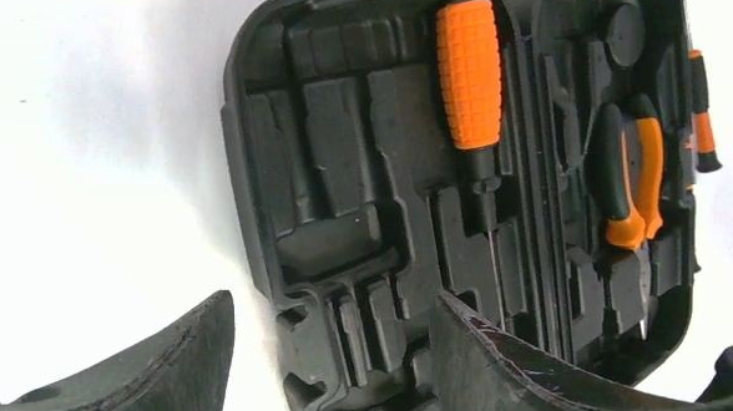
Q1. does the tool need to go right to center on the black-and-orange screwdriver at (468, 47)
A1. Yes.

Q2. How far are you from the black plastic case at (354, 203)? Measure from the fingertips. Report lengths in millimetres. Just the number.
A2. 60

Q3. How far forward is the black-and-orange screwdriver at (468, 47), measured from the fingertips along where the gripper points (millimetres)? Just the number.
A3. 116

